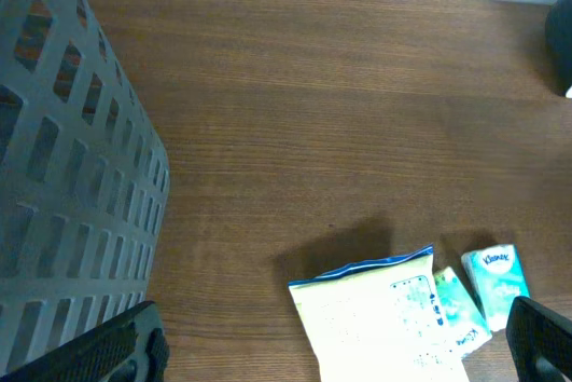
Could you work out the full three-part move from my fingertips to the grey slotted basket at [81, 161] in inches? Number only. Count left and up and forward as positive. 5.4, 0.3, 4.1
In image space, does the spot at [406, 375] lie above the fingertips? no
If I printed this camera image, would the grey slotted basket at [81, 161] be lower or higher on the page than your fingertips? higher
